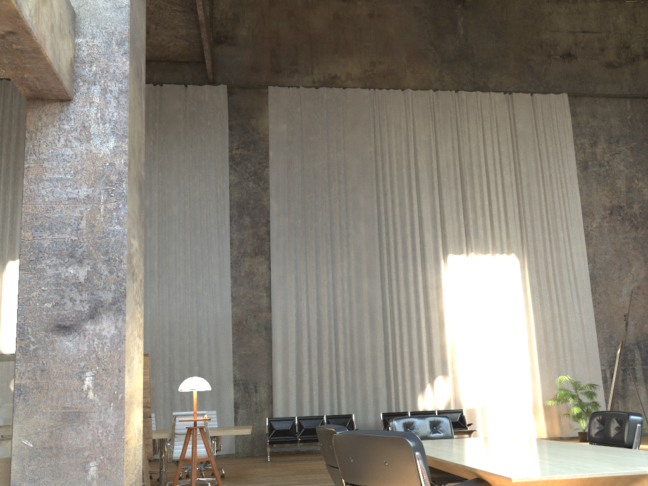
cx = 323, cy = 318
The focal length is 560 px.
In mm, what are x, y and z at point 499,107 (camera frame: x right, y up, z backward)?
(4424, 5298, -14009)

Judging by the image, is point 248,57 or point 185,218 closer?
point 185,218

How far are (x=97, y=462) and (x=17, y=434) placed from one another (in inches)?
21.7

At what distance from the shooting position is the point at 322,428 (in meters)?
3.76

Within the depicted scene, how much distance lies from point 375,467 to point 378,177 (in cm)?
1147

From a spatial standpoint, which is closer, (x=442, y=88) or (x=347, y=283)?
(x=347, y=283)

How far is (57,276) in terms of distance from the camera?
12.7ft

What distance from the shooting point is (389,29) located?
14.2 m

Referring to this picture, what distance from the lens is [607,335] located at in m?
13.5

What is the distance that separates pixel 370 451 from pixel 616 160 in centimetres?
1458

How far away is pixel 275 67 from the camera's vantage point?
13.7m

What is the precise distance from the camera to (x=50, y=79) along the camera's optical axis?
383cm

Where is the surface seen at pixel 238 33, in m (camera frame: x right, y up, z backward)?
(-2.10, 7.03, -13.72)

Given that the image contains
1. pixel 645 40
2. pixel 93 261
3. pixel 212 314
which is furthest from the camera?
pixel 645 40

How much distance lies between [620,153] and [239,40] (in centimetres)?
1011

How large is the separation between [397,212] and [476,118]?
10.8 feet

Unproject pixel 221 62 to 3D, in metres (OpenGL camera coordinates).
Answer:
(-2.50, 6.21, -13.54)

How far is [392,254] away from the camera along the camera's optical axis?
13.0 meters

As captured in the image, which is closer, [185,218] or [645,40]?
[185,218]

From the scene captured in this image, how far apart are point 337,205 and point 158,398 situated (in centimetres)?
598

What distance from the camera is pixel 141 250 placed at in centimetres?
448

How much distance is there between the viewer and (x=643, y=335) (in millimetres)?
13648

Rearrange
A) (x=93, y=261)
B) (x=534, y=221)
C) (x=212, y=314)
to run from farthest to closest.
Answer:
1. (x=534, y=221)
2. (x=212, y=314)
3. (x=93, y=261)
